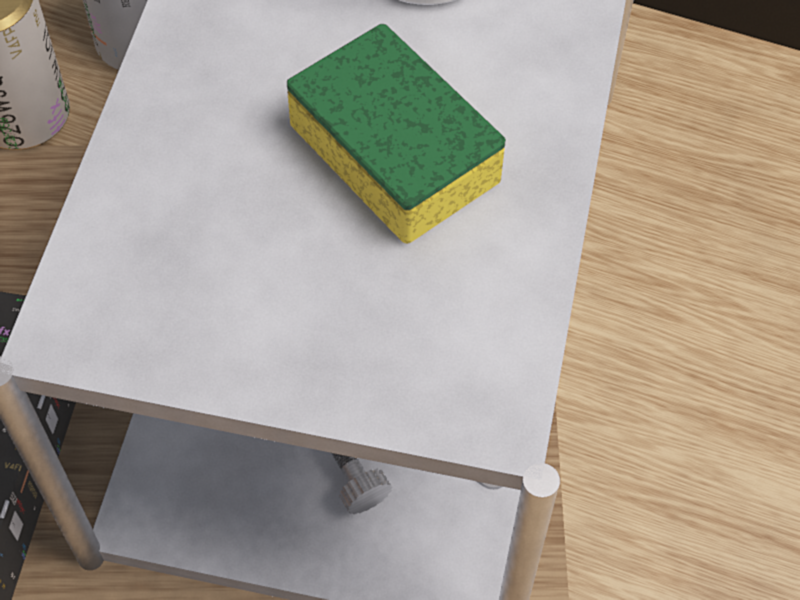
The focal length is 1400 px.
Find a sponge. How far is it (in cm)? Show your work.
Pixel: (395, 132)
Edge pixels: (325, 56), (467, 204)
Apparent size = sqrt((467 - 325)^2 + (204 - 56)^2) = 205 px
True size: about 9.7 cm
Depth = focal length * true size / apparent size = 1400 * 9.7 / 205 = 66.2 cm
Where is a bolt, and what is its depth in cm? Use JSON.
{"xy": [361, 485], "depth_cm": 78.5}
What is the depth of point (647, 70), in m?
0.998
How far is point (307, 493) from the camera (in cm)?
81.3
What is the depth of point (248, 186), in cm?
66.3
